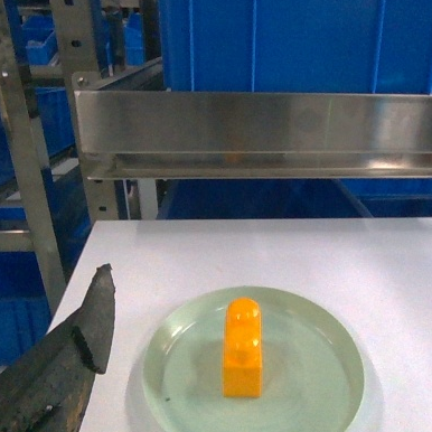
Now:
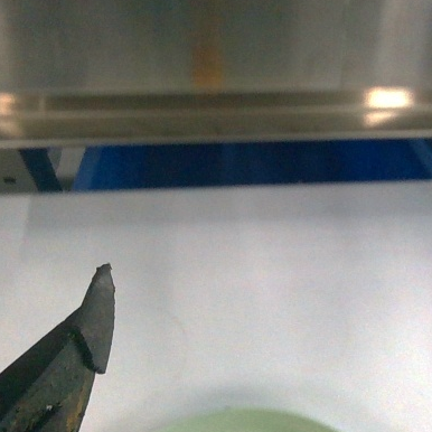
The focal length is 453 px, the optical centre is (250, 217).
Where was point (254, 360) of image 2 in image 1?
[260, 284]
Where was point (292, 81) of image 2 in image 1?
[276, 148]
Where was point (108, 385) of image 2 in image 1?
[185, 290]
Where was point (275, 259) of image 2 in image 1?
[272, 247]
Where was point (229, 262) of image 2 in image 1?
[247, 248]
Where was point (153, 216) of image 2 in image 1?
[205, 230]
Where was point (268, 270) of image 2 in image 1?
[268, 251]
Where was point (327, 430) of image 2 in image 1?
[295, 298]
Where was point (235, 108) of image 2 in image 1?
[251, 163]
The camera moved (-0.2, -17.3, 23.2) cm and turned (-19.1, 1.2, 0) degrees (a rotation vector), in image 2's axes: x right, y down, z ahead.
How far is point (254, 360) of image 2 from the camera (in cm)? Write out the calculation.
Match in image 1: (260, 284)
Lens distortion: small
Corrected for the turn = (260, 284) rotated by (19.1, -1.2, 0) degrees = (250, 132)
Parallax in y = 132 - 360 = -228 px
Pixels from centre = 132 - 217 = -85 px
Depth = (focal length · move down - pixels from centre · move ahead) / parallax = (453 · (-17.3) - (-85) · 23.2) / (-228) = (-7836.9 - (-1972)) / (-228) = -5864.9 / (-228) = 25.7 cm
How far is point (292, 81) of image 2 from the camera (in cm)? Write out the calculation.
Match in image 1: (276, 148)
Lens distortion: small
Corrected for the turn = (276, 148) rotated by (19.1, -1.2, 0) degrees = (269, -21)
Parallax in y = -21 - 81 = -102 px
Pixels from centre = -21 - 217 = -238 px
Depth = (focal length · move down - pixels from centre · move ahead) / parallax = (453 · (-17.3) - (-238) · 23.2) / (-102) = (-7836.9 - (-5521.6)) / (-102) = -2315.3 / (-102) = 22.7 cm
